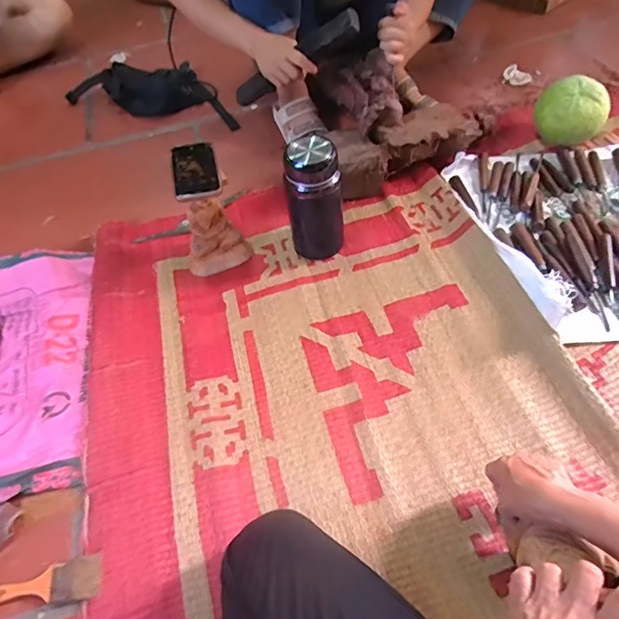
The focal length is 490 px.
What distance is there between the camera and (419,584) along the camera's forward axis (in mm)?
571

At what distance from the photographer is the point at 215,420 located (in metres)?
0.72

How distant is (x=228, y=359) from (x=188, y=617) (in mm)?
354

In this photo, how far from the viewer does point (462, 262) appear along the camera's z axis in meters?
0.86

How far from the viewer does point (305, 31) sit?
99.5 centimetres

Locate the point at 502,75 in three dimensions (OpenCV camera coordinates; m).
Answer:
(0.467, -0.568, 1.178)

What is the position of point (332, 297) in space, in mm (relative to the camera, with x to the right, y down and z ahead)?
(41, -21, 844)

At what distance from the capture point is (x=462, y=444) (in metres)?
0.67

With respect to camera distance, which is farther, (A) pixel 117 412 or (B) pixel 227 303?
(B) pixel 227 303

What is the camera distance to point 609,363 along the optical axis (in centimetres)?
72.1

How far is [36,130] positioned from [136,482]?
1204 mm

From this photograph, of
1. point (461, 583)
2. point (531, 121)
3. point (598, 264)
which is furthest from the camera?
point (531, 121)

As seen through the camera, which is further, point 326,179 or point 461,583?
point 326,179

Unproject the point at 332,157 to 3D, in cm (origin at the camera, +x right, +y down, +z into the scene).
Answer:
(3.7, -24.0, 77.0)

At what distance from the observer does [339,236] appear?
893 mm

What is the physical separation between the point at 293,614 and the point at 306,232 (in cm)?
59.0

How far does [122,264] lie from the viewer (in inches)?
35.83

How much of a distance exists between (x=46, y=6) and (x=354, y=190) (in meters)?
1.07

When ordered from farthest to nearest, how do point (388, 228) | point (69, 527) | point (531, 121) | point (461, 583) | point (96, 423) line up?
point (531, 121)
point (388, 228)
point (96, 423)
point (69, 527)
point (461, 583)

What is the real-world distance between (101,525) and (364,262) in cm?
58.9

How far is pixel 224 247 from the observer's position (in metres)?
0.90

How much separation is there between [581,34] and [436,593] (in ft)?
4.45

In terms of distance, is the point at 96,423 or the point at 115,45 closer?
the point at 96,423
